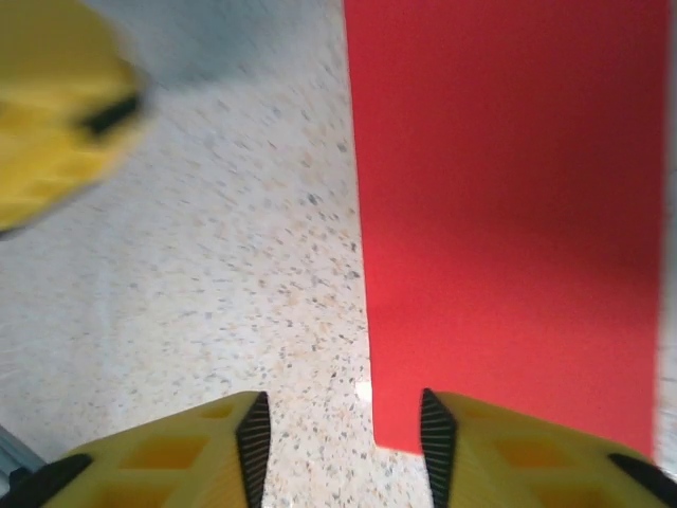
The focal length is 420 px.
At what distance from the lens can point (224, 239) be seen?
0.22m

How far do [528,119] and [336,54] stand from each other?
8.2 centimetres

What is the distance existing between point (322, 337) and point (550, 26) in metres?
0.15

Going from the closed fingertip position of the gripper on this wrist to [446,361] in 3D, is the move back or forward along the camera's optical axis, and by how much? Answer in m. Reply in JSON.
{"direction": "forward", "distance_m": 0.066}

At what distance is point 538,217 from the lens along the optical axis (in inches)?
5.38

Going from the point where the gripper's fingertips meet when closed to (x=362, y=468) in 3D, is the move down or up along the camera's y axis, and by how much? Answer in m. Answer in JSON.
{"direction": "down", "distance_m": 0.060}

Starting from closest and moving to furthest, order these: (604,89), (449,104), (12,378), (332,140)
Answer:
(604,89) → (449,104) → (332,140) → (12,378)

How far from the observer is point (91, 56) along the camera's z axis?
0.09m

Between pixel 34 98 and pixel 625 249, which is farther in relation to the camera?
pixel 625 249

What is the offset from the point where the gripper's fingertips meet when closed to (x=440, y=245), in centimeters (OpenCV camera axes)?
(3.6, -4.0, 6.3)

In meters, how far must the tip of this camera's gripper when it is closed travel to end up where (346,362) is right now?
0.09

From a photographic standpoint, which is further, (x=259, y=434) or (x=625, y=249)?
(x=625, y=249)

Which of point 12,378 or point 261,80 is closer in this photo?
point 261,80

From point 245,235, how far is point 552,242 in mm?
140

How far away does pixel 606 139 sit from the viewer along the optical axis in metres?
0.12

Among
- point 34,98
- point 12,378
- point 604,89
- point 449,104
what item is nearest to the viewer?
point 34,98

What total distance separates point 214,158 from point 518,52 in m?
0.15

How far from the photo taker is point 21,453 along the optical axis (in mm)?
413

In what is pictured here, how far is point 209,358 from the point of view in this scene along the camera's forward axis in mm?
236

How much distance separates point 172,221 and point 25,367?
274 mm

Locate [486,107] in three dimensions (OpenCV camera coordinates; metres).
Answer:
(0.050, -0.052, 0.142)

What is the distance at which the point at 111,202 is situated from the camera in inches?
10.83

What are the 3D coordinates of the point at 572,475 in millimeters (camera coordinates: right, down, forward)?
(32, 30, 57)

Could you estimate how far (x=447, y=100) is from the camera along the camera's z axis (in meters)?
0.15

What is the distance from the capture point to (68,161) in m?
0.11

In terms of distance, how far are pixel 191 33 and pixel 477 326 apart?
203 millimetres

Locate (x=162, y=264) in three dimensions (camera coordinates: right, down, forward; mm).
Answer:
(-108, 4, 251)
